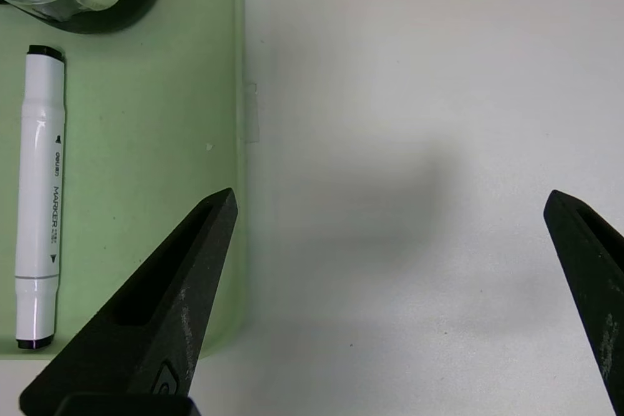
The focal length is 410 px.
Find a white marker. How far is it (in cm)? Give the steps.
Pixel: (41, 194)
Opposite edges: (34, 348), (45, 46)
Span in the image = √((45 - 34)² + (348 - 46)²) = 302 px
Real span ≈ 15.1 cm
Depth = focal length × real span / span in the image = 410 × 15.1 / 302 = 20.5 cm
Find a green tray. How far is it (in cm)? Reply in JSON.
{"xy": [138, 119], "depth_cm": 21.0}
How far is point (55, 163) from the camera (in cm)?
20.4
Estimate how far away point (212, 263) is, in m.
0.11
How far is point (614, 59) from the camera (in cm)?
20.5
